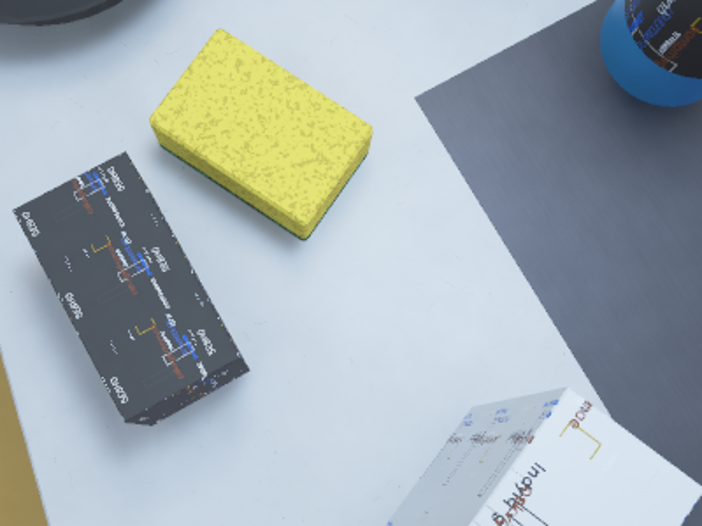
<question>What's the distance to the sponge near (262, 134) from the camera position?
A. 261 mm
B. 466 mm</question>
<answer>B</answer>
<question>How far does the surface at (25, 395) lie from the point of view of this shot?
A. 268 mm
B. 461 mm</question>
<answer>B</answer>
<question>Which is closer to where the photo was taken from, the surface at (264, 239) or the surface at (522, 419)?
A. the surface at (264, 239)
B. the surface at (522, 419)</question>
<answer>B</answer>
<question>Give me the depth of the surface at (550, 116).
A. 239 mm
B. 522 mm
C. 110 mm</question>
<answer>B</answer>
